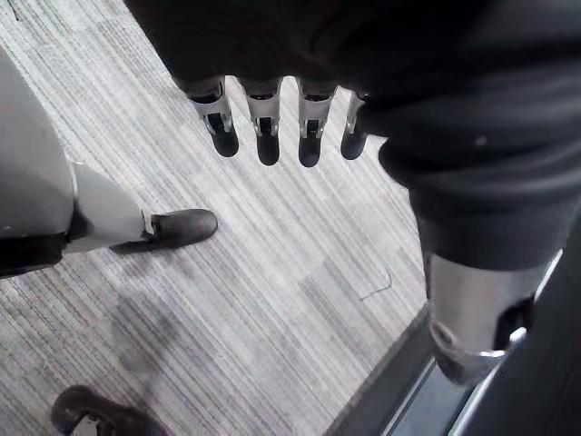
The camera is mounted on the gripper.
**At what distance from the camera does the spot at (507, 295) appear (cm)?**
~7.4 centimetres

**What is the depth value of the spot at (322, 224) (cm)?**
~61.6 centimetres

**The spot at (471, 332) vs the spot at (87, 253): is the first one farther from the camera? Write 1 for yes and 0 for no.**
0

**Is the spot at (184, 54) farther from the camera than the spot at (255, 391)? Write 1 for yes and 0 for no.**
0

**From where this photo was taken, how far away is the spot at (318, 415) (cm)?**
~55.1 centimetres

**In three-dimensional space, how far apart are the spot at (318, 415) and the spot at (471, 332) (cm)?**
~57.9 centimetres

